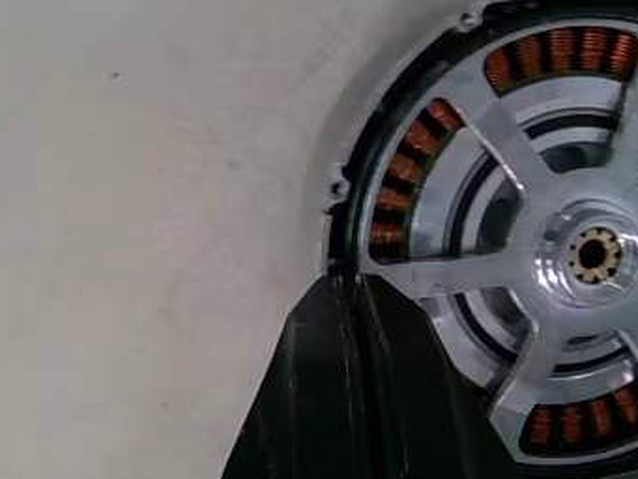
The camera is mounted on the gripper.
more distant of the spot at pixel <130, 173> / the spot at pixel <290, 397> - the spot at pixel <130, 173>
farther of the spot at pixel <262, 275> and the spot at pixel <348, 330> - the spot at pixel <262, 275>
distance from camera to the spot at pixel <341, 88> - 14.3 centimetres
